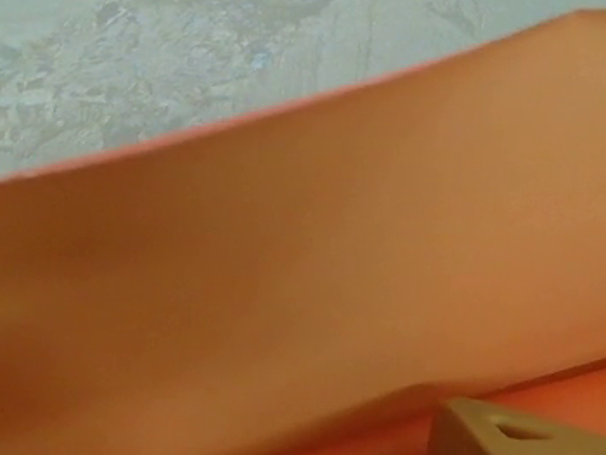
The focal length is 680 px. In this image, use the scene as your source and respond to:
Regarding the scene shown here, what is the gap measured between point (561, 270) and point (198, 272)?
1.90 inches

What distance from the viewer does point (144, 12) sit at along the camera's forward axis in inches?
15.41

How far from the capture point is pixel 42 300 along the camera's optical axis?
0.067 metres

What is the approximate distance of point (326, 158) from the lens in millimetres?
69

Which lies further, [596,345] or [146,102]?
[146,102]

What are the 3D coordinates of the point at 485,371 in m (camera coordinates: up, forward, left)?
(-0.020, 0.098, -0.025)

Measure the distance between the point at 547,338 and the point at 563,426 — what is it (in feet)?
0.053

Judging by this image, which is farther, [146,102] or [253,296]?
[146,102]

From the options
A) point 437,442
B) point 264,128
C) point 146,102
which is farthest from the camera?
point 146,102

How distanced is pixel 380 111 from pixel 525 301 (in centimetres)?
3.8

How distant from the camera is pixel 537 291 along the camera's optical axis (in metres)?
0.092

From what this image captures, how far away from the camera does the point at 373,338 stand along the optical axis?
0.283 ft

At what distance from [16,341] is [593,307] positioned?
0.075 meters

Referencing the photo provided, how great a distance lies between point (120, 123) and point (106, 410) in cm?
27.5

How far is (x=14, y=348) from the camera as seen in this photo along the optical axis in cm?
6.8

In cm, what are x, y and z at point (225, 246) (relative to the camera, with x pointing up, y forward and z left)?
(-0.2, 7.1, 0.8)

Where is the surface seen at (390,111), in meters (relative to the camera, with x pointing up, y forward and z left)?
(0.012, 0.069, -0.009)

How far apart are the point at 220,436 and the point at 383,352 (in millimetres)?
23

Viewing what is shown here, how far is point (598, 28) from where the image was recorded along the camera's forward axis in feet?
0.231

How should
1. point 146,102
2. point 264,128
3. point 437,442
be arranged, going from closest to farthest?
1. point 264,128
2. point 437,442
3. point 146,102

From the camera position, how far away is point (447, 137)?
72mm

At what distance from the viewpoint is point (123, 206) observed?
0.064 metres
